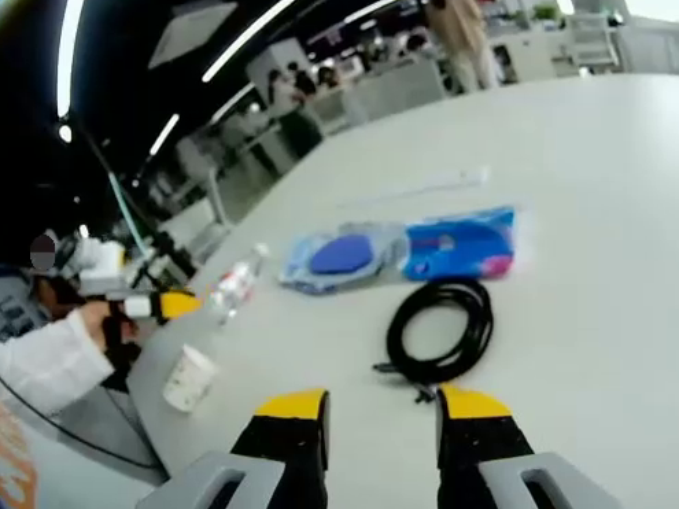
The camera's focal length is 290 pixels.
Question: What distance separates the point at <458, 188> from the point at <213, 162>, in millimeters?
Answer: 4965 millimeters

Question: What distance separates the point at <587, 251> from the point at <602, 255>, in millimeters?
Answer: 18 millimeters

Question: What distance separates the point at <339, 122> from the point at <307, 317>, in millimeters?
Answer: 2638 millimeters

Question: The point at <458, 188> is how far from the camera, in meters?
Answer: 0.411 meters

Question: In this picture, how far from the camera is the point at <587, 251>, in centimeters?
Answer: 21.1 centimeters

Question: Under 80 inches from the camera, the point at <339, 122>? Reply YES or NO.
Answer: NO

